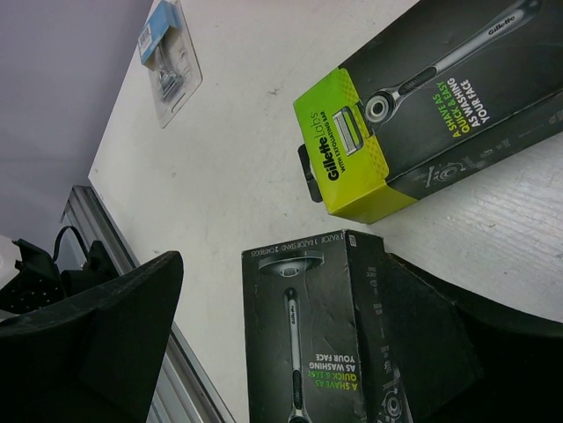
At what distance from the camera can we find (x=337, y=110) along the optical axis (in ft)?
0.777

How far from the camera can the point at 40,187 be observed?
2.225 feet

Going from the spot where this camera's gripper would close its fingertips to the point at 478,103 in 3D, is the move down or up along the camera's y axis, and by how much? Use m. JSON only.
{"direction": "up", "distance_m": 0.074}

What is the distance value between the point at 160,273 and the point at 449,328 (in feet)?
0.305

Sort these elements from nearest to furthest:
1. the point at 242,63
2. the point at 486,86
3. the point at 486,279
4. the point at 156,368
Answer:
the point at 156,368 < the point at 486,86 < the point at 486,279 < the point at 242,63

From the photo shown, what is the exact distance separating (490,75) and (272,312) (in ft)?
0.636

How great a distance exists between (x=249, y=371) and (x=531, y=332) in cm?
22.3

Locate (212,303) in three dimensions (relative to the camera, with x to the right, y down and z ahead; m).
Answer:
(-0.072, 0.100, 0.371)

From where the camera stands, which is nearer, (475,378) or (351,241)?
(475,378)

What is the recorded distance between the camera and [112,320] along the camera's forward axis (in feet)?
0.291

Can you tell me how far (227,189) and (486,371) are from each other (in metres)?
0.336

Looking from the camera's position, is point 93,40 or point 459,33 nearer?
point 459,33

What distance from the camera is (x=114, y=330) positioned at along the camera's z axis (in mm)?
90

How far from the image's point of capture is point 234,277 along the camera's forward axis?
0.355 m

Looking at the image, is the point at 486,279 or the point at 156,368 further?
the point at 486,279

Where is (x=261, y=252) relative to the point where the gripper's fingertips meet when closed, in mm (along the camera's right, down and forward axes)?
(-11, 13, 111)

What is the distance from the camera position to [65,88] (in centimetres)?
61.9

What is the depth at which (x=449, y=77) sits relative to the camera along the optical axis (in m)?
0.189

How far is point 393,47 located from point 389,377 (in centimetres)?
20.4

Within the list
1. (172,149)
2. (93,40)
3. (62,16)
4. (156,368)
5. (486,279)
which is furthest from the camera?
(93,40)

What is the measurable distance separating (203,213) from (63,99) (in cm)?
42.9

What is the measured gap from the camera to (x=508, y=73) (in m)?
0.170

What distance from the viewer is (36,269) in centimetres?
43.5

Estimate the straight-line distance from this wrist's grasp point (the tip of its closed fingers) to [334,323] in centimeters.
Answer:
8.8

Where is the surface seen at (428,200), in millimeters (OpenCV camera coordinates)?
(103, -7, 239)

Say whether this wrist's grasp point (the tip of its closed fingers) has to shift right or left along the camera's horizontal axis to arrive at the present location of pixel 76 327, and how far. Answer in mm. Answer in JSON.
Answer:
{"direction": "left", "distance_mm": 41}

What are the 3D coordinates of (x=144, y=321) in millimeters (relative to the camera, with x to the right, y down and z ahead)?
(-43, 35, 109)
